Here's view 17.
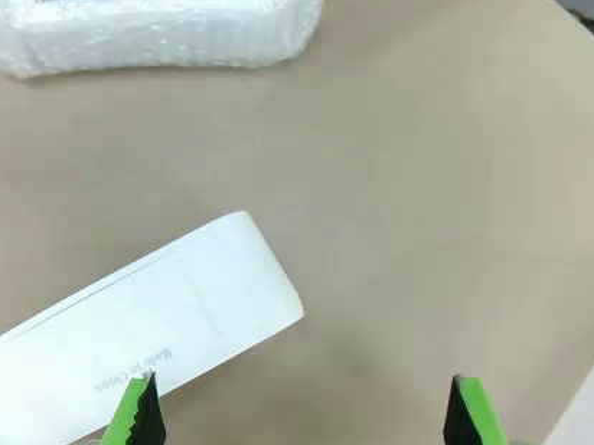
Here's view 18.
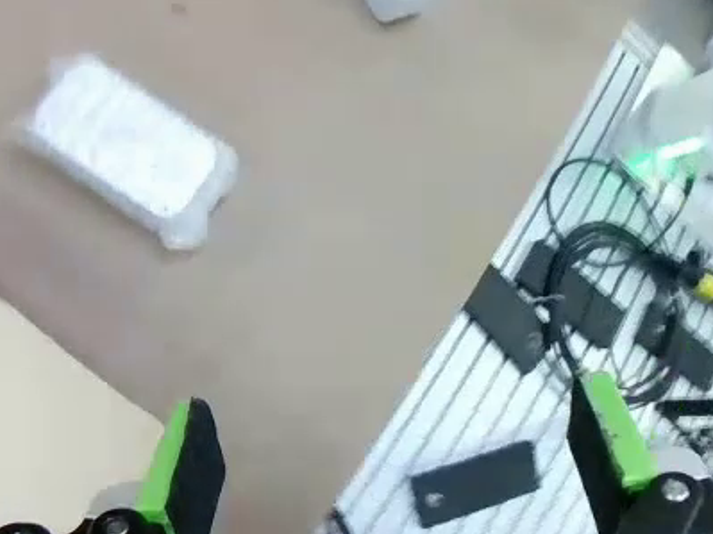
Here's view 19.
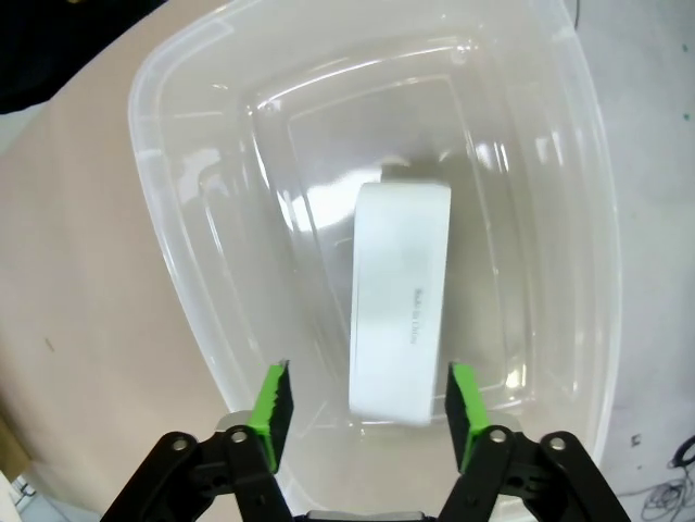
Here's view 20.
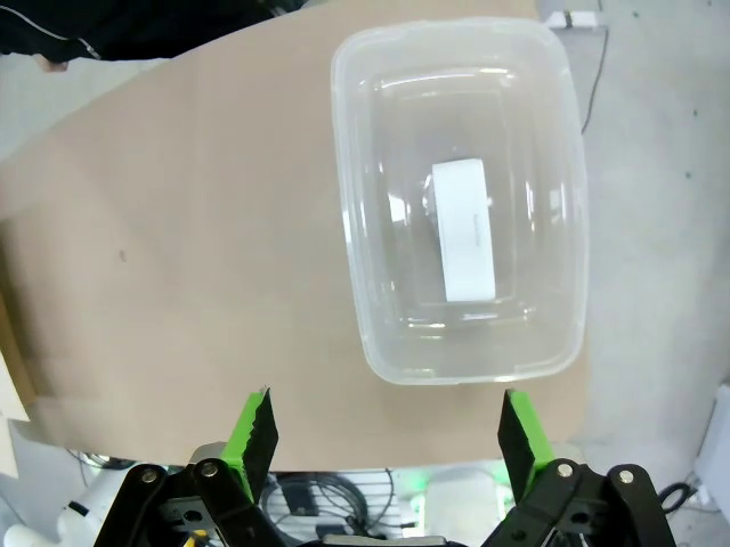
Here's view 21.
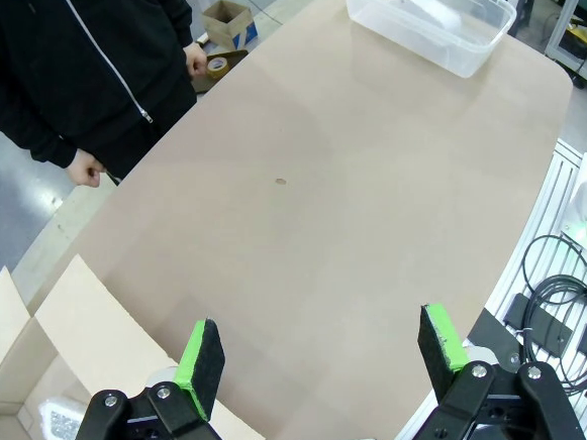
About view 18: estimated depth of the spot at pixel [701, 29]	199 cm
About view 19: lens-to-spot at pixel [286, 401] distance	13 cm
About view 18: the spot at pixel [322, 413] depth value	51 cm
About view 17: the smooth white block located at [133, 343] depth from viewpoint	17 cm
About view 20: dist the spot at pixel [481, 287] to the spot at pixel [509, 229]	9 cm
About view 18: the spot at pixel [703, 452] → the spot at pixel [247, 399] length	56 cm
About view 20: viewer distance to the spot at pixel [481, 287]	39 cm
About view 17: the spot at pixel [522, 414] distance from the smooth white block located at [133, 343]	21 cm
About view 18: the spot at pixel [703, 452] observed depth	69 cm
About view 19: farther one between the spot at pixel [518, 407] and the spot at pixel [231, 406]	the spot at pixel [518, 407]
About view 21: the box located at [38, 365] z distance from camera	47 cm
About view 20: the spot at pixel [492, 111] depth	41 cm
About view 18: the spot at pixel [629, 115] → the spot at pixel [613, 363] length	35 cm
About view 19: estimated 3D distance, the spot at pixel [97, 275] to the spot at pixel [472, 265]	35 cm
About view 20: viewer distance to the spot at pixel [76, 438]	65 cm
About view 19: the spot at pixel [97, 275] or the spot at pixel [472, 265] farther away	the spot at pixel [97, 275]
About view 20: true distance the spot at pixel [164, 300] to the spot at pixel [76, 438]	44 cm
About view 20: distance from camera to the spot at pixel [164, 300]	53 cm
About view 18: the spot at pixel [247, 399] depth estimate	50 cm
